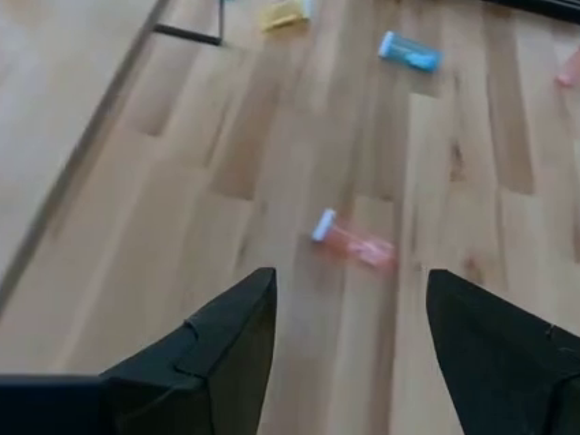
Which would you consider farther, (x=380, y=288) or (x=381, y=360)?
(x=380, y=288)

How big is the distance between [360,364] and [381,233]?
0.111 m

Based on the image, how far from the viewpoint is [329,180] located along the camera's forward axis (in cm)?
39.2

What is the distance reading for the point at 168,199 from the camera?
1.197ft

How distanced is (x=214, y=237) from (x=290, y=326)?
91 millimetres

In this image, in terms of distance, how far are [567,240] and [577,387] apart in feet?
1.305

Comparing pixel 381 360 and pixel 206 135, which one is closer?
pixel 381 360

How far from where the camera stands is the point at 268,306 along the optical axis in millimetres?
90

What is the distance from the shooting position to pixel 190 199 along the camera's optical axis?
36.7 centimetres

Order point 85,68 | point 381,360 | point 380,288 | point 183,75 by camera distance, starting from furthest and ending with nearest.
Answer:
point 183,75, point 380,288, point 381,360, point 85,68

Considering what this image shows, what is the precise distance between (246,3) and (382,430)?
17.65 inches

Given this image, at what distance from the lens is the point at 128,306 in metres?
0.319

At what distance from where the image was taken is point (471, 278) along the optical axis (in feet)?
1.176

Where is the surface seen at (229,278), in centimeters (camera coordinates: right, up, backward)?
(-4.5, -4.6, -33.7)

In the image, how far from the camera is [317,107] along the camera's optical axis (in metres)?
0.434

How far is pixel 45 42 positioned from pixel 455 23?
1.520ft

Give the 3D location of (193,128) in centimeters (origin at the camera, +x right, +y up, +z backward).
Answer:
(-8.6, 8.0, -40.3)

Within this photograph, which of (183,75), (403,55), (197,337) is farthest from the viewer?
(403,55)

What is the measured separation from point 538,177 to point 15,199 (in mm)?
429

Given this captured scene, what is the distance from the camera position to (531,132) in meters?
0.452

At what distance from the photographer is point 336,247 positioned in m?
0.360

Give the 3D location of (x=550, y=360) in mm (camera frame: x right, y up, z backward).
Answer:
(38, -21, -61)

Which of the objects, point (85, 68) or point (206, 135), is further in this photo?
point (206, 135)
